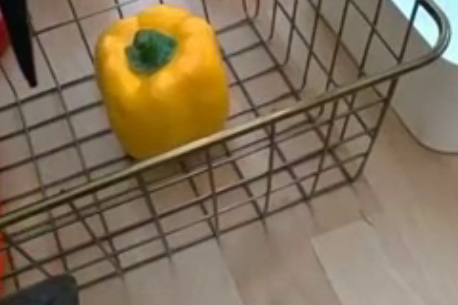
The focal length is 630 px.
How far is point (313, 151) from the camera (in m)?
0.380
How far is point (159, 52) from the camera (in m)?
0.327
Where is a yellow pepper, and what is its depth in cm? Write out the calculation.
Pixel: (161, 54)
Opposite edges: (104, 95), (219, 62)
Size in pixels = sqrt((219 - 104)^2 + (95 - 62)^2) = 120 px
True size: about 6.3 cm
Distance from the camera = focal length * true size / size in pixels = 630 * 6.3 / 120 = 33.1 cm
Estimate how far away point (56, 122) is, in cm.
41.0
